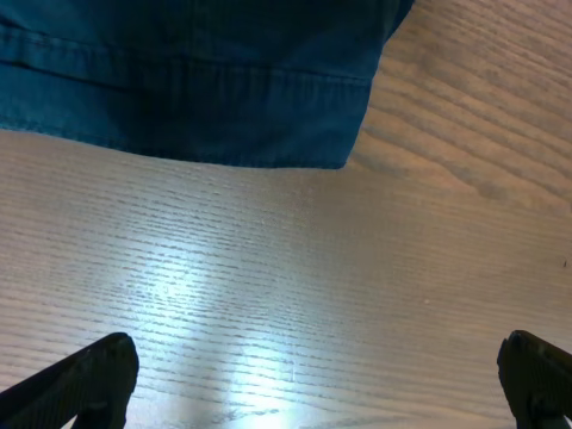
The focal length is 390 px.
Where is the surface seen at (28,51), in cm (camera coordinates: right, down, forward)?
(-8.1, -5.1, 12.8)

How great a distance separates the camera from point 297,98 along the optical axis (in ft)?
0.504

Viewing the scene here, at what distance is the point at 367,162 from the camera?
244 millimetres

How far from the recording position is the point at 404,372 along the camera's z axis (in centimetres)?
28.6

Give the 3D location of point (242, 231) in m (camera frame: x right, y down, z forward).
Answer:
(-0.026, 0.011, 0.245)

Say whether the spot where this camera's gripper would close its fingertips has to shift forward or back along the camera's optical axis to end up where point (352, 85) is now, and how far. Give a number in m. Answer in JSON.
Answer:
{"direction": "forward", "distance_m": 0.062}

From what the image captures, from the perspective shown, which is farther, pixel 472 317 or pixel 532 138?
pixel 472 317

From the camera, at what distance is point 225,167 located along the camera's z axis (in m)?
0.235

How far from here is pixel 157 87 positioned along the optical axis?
143 mm

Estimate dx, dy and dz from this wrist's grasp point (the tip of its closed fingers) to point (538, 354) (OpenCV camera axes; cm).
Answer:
(4.5, -0.5, -1.9)

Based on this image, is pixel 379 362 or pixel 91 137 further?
pixel 379 362

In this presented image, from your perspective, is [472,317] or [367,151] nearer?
[367,151]

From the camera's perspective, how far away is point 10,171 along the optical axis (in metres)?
0.222

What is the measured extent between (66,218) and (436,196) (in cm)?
22.9

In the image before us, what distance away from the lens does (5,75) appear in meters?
0.127

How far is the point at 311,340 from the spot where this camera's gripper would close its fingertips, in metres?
0.183

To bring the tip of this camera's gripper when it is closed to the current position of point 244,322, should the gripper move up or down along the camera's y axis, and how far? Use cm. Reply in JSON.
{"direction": "down", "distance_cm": 3.8}

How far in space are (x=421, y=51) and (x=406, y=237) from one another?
120 mm

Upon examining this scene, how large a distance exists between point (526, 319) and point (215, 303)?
0.784ft

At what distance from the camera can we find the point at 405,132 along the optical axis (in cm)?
24.2

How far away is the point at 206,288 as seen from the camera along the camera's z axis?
0.252m

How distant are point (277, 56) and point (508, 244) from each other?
0.730 feet

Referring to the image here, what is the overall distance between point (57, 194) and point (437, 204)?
0.765ft

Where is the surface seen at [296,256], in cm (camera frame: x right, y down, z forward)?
(0.7, 2.8, 25.3)

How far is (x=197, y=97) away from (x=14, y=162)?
136 millimetres

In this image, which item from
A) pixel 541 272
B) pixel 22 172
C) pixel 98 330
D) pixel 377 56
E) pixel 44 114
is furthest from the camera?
pixel 541 272

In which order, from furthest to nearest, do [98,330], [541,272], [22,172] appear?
1. [541,272]
2. [98,330]
3. [22,172]
